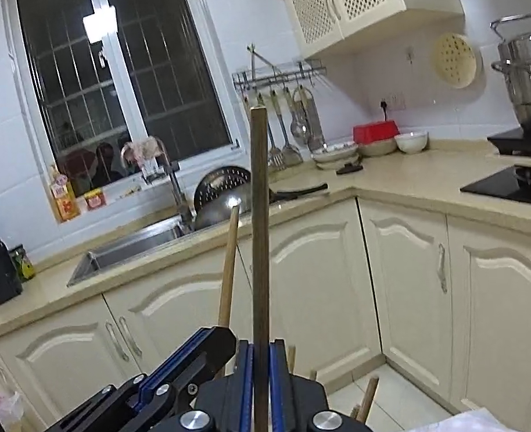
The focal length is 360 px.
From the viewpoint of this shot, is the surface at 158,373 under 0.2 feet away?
No.
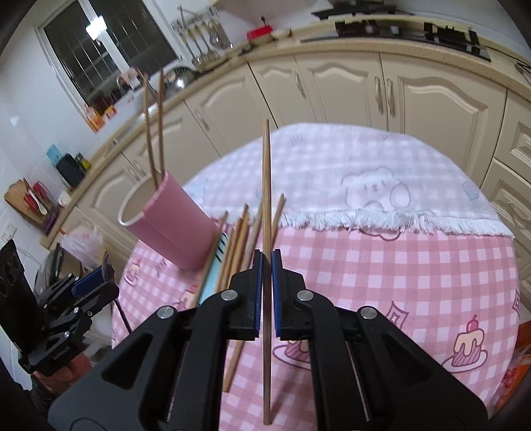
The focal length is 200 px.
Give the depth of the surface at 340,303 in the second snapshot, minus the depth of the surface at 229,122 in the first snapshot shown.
-5 feet.
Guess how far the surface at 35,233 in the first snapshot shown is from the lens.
4 feet.
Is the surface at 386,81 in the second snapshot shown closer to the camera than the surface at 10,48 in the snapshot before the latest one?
Yes.
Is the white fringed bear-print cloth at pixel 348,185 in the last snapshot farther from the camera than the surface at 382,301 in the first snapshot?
No.
